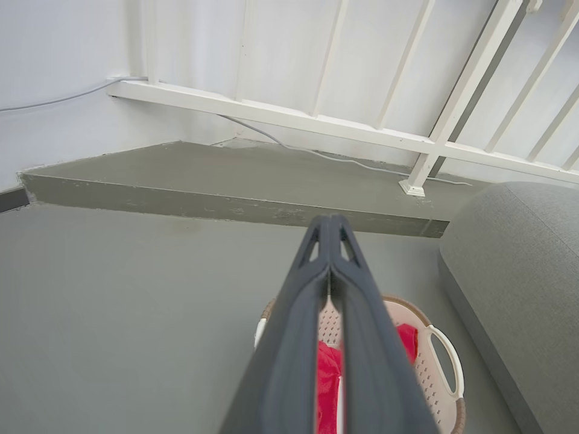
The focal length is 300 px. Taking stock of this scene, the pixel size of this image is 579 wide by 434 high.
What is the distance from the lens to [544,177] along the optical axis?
96.7 cm

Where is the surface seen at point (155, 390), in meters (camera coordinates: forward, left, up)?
(0.469, 0.203, -0.266)

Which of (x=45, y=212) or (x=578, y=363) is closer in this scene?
(x=578, y=363)

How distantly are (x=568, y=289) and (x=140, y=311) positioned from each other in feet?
2.34

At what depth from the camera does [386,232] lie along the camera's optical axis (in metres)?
0.87

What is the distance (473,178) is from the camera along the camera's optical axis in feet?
3.87

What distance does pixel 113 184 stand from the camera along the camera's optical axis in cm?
69.7

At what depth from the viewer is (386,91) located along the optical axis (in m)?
0.98

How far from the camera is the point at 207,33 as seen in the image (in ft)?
2.54

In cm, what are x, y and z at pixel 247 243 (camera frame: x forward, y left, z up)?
(73.7, 10.1, -6.4)

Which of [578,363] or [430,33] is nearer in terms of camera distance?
[578,363]

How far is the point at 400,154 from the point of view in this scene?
1.08 m

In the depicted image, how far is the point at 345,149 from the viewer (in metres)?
1.07

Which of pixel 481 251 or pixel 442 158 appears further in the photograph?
pixel 442 158

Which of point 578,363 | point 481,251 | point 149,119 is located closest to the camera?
point 578,363

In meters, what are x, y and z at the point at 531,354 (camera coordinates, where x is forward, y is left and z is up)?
(0.436, -0.391, -0.226)

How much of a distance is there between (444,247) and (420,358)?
29.8 cm

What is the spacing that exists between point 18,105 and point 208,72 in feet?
1.45

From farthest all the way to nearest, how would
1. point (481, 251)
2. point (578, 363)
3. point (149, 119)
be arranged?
1. point (149, 119)
2. point (481, 251)
3. point (578, 363)

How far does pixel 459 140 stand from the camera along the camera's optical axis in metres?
1.06

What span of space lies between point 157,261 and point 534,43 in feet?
4.13

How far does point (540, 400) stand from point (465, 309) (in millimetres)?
207

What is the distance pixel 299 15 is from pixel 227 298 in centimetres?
80.0
